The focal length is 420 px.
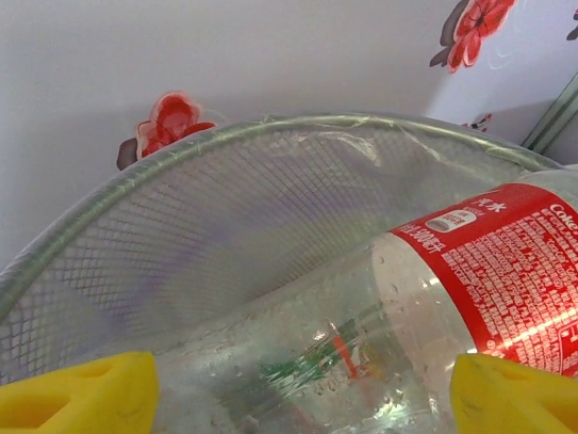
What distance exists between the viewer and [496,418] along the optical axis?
74 mm

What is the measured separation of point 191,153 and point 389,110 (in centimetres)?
36.9

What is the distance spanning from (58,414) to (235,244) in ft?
0.410

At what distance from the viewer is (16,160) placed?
0.318 meters

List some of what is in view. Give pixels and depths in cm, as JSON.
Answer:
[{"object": "red-labelled bottle", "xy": [523, 270], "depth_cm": 10.7}]

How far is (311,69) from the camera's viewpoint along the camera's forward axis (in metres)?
0.375

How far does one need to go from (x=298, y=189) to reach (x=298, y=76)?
223 mm

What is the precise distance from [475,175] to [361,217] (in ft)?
0.180

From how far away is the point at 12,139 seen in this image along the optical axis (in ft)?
0.995

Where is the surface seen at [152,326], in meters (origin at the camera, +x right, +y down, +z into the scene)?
(-0.055, 0.045, 0.171)

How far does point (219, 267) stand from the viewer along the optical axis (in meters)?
0.190

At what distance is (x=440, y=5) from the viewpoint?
0.383 m

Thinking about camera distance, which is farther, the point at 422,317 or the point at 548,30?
the point at 548,30

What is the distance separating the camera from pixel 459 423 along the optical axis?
8.8 cm

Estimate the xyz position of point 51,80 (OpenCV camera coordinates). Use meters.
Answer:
(-0.161, -0.092, 0.285)

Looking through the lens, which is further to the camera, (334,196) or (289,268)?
(289,268)

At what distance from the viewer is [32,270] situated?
11.3 centimetres

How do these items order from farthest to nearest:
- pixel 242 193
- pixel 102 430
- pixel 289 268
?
pixel 289 268
pixel 242 193
pixel 102 430
